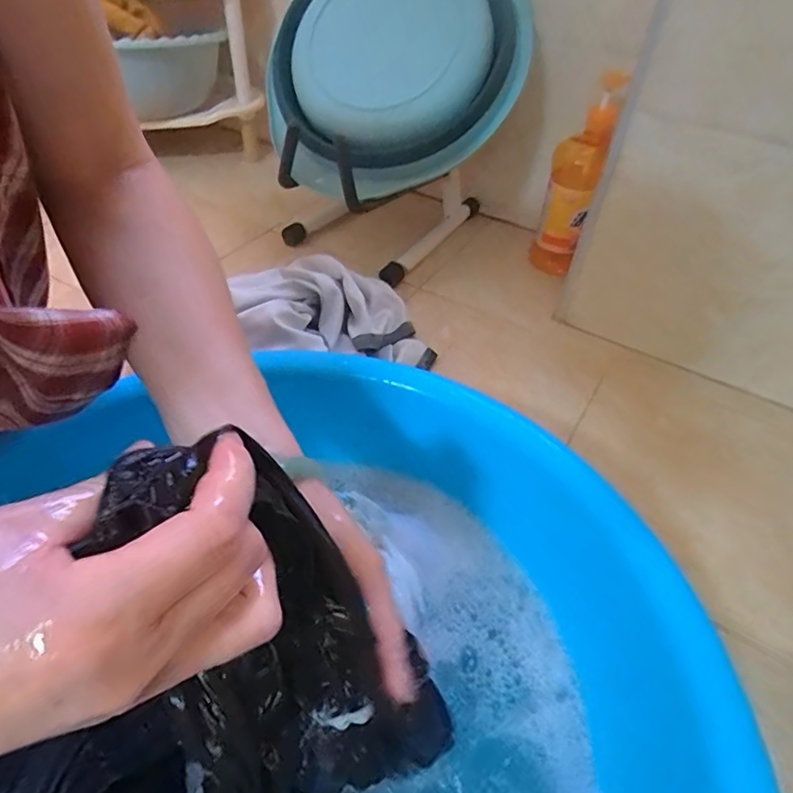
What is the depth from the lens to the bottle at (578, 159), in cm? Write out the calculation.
Opposite edges: (608, 70), (542, 271)
Physical size parallel to the image plane ≈ 30.9 cm
Size in the image = √((608 − 542)² + (271 − 70)²) = 212 px
Focal length ≈ 530 px
Distance = focal length × physical size / size in the image = 530 × 30.9 / 212 = 77.2 cm
